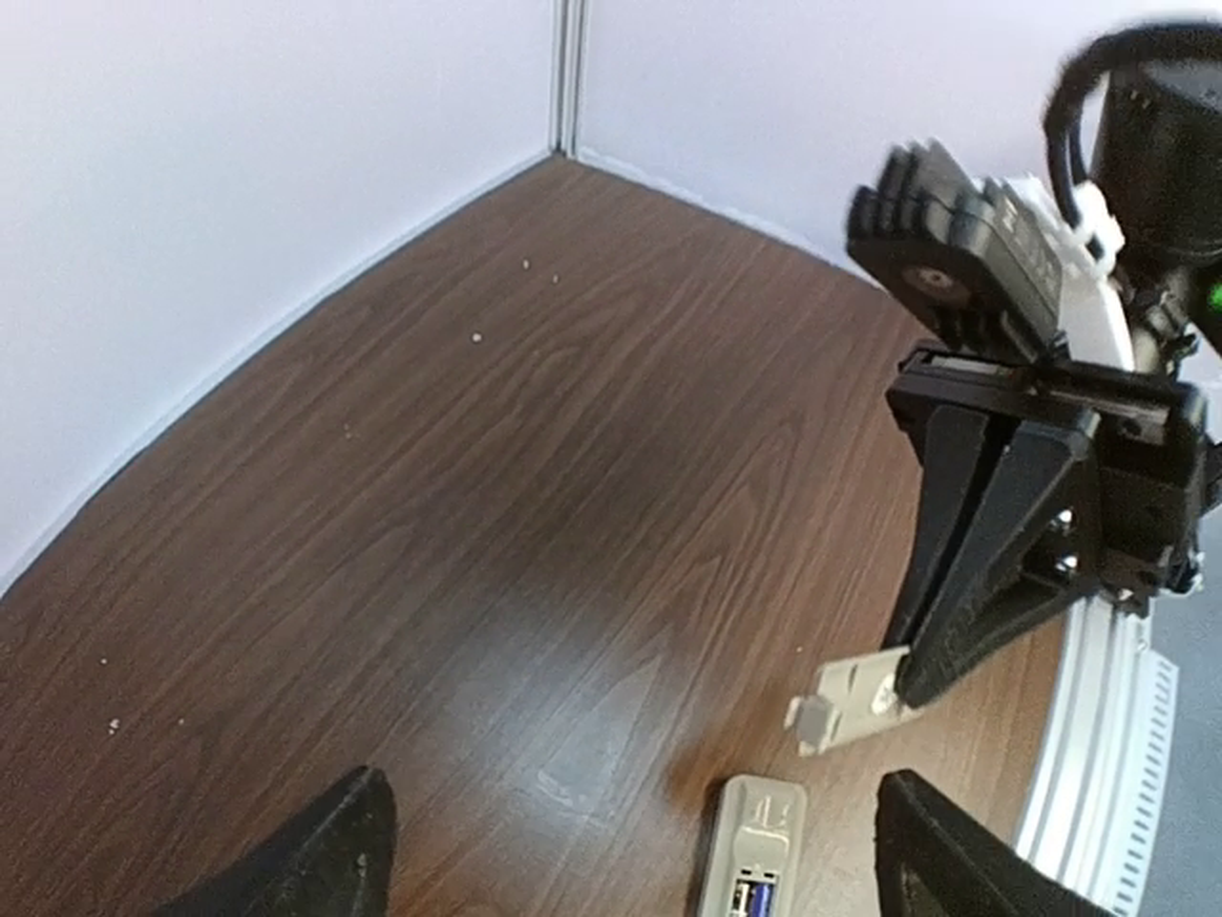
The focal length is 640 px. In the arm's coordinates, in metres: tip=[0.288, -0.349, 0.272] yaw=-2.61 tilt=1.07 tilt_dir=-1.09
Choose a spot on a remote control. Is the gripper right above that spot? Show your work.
Remote control: pixel (751, 862)
Spot straight below the gripper: (592, 870)
Error right in the image ≈ 0.083 m
Error up in the image ≈ 0.002 m
Image right, in the arm's axes = (cos(yaw), sin(yaw)) = (cos(-2.61), sin(-2.61)) = (-0.862, -0.507)
Image up, in the arm's axes = (-sin(yaw), cos(yaw)) = (0.507, -0.862)
Move = error right × image right + error up × image up = 0.083 × (-0.862, -0.507) + 0.002 × (0.507, -0.862) = (-0.071, -0.044) m
Goal = tip + move = (0.288, -0.349) + (-0.071, -0.044) = (0.217, -0.393) m
Length of the move = √((-0.071)² + (-0.044)²) = 0.084 m
Lined up (within 0.02 m)? 0.084 ≥ 0.02, so no
